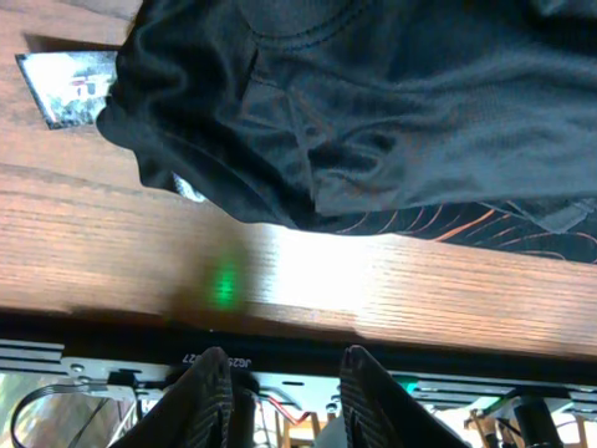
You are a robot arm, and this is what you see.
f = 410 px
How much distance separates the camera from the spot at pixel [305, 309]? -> Estimated at 10.3 inches.
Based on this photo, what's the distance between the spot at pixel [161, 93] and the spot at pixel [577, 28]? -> Straight line: 5.5 inches.
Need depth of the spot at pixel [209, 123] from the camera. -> Its depth is about 6.1 inches.
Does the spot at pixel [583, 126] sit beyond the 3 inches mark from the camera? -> yes
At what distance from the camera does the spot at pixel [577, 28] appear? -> Close to 5.0 inches.
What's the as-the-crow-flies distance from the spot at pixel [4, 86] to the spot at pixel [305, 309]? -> That's roughly 7.6 inches.
